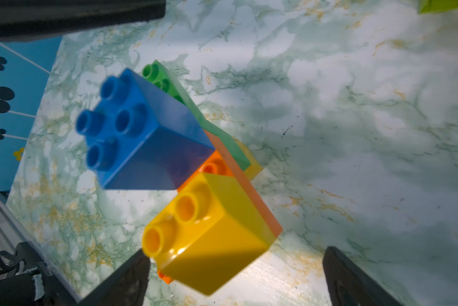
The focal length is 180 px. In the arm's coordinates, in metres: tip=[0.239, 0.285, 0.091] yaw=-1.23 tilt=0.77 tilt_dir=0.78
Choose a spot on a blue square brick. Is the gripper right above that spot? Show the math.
Blue square brick: pixel (144, 138)
Going straight down, the gripper lands at: (233, 258)
Gap right in the image: about -0.007 m
Gap up in the image: about 0.046 m
Image right, in the arm's axes = (cos(yaw), sin(yaw)) = (cos(-1.23), sin(-1.23)) = (0.334, -0.942)
Image up, in the arm's axes = (-sin(yaw), cos(yaw)) = (0.942, 0.334)
Move = gap right * image right + gap up * image up = -0.007 * (0.334, -0.942) + 0.046 * (0.942, 0.334) = (0.041, 0.022) m
Goal = tip + move = (0.239, 0.285) + (0.041, 0.022) = (0.280, 0.307) m
Distance to move = sqrt(0.041^2 + 0.022^2) = 0.047 m
Lined up (within 0.02 m)? 0.047 >= 0.02, so no
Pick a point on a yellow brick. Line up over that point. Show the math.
Yellow brick: pixel (210, 232)
Going straight down, the gripper lands at: (233, 258)
Gap right in the image: about 0.010 m (measured parallel to the ground, though from here the point appears left of the landing spot)
Gap up in the image: about 0.019 m
Image right, in the arm's axes = (cos(yaw), sin(yaw)) = (cos(-1.23), sin(-1.23)) = (0.334, -0.942)
Image up, in the arm's axes = (-sin(yaw), cos(yaw)) = (0.942, 0.334)
Move = gap right * image right + gap up * image up = 0.010 * (0.334, -0.942) + 0.019 * (0.942, 0.334) = (0.021, -0.003) m
Goal = tip + move = (0.239, 0.285) + (0.021, -0.003) = (0.260, 0.282) m
Distance to move = sqrt(0.021^2 + (-0.003)^2) = 0.021 m
Lined up before moving (within 0.02 m)? 0.021 >= 0.02, so no
